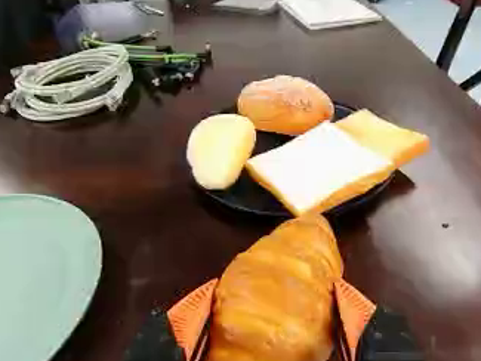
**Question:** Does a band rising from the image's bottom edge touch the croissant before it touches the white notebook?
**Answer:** yes

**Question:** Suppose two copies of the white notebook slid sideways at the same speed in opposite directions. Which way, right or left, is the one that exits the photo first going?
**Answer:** right

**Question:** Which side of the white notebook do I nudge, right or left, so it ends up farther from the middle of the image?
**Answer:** left

